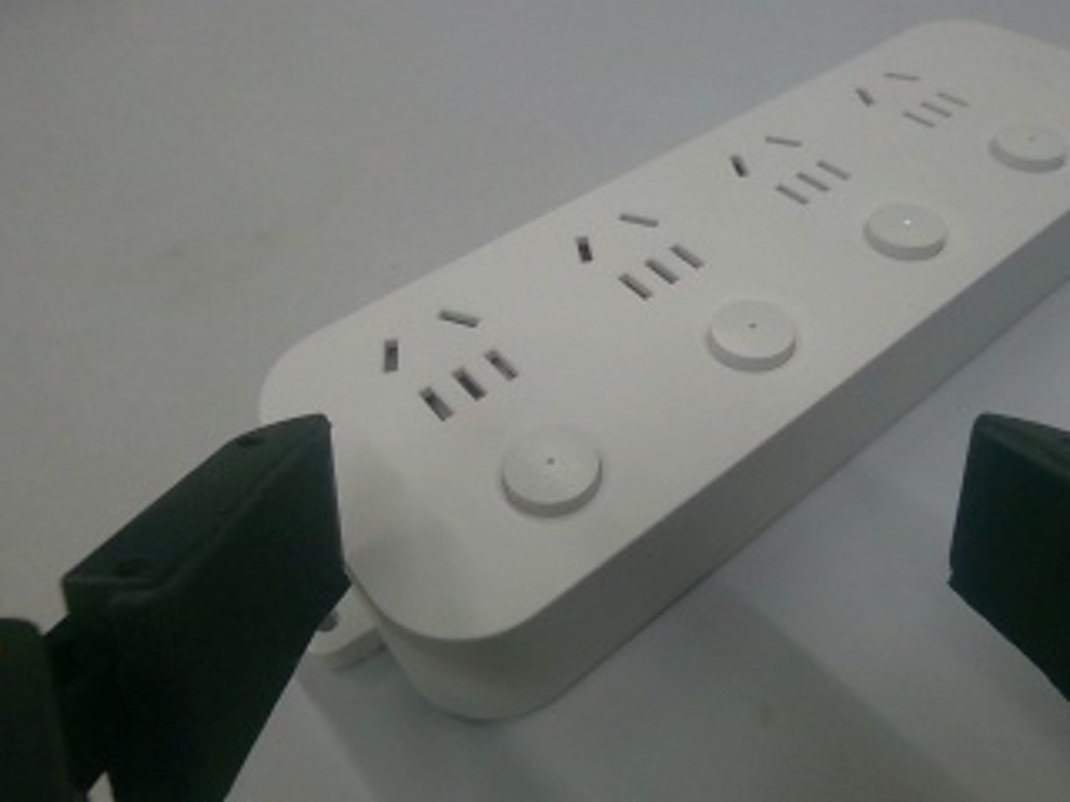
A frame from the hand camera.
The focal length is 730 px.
If both were moved onto an empty tray, which would take up less of its surface, the power strip or the round button at [553, 466]?
the round button
If the round button at [553, 466] were tagged 'large' and the power strip tagged 'small', would the tags be wrong?
yes
